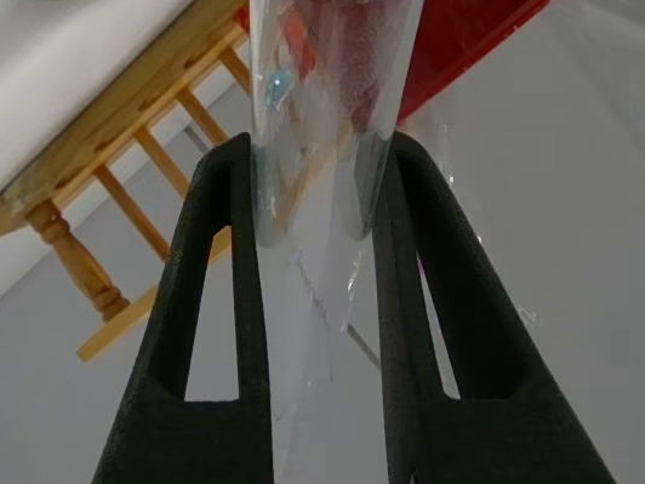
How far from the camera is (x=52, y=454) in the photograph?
648mm

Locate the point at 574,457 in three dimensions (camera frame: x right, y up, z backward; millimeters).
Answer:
(27, -23, -90)

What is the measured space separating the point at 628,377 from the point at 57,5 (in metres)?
0.446

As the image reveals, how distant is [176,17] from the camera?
0.313m

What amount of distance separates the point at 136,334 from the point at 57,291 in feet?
0.241

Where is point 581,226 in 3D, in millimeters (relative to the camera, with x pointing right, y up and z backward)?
(163, 11, -520)

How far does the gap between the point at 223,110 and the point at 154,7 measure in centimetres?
26.0

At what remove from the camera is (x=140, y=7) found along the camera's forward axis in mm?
273

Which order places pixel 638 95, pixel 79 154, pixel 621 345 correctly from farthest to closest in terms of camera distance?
pixel 621 345, pixel 638 95, pixel 79 154

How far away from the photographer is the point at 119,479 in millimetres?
84

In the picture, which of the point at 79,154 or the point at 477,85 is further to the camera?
the point at 477,85

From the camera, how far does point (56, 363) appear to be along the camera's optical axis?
2.050 ft

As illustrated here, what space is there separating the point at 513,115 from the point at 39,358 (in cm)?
40.8

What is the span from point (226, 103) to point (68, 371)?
25.6cm

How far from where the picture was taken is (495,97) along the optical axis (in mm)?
512

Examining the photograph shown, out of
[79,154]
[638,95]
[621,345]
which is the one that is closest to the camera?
[79,154]

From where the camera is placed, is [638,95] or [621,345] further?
[621,345]

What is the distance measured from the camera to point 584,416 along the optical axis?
0.548 m

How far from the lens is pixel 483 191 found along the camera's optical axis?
526 mm

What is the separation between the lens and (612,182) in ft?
1.674

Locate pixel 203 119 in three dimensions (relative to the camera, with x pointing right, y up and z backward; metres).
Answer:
(-0.059, 0.060, -0.379)

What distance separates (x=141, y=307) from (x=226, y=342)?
9.30 inches

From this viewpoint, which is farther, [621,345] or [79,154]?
[621,345]
